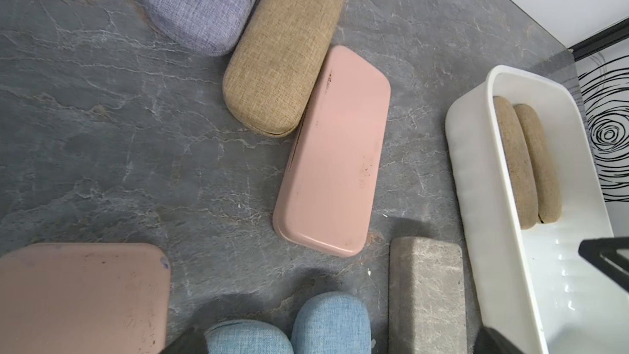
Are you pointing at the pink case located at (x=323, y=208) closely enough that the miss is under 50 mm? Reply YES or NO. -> YES
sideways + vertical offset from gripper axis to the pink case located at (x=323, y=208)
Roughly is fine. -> 13 mm left; 23 mm down
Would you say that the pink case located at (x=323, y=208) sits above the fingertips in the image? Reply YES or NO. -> YES
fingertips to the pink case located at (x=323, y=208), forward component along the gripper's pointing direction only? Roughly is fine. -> approx. 110 mm
